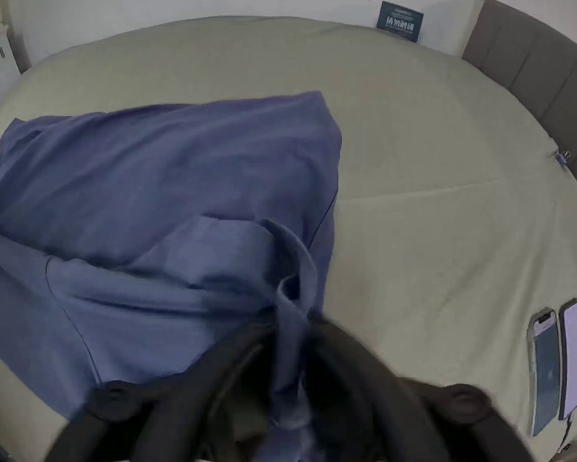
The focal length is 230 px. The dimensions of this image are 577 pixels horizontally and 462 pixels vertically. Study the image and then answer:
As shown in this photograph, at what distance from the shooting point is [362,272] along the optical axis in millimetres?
163

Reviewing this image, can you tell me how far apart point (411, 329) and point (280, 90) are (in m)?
0.297

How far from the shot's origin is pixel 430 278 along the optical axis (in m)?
0.163

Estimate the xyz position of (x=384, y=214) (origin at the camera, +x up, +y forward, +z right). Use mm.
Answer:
(13, 186, 81)

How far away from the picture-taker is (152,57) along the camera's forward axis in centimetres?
32.7

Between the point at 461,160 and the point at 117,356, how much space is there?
0.381m

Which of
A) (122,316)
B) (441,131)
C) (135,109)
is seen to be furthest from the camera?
(441,131)

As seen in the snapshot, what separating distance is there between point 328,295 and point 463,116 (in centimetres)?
37.0

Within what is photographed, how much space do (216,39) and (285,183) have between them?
45.1cm

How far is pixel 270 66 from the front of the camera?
11.88 inches

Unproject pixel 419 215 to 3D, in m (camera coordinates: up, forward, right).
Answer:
(0.011, 0.188, 0.117)

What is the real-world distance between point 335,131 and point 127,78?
0.370 m

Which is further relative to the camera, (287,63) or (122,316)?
(287,63)

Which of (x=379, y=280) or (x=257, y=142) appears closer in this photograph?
(x=379, y=280)

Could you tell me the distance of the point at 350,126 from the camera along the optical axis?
0.776ft

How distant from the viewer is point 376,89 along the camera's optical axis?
290mm

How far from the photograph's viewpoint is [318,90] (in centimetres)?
27.2

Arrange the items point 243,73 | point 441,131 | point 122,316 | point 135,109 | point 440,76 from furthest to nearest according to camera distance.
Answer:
point 440,76 → point 243,73 → point 441,131 → point 135,109 → point 122,316

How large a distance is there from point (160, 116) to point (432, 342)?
1.060 feet

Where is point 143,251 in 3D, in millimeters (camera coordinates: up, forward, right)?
(-17, 151, -105)

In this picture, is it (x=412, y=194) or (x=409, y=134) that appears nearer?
(x=412, y=194)

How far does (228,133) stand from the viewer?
0.198 m

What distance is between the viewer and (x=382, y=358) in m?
0.137
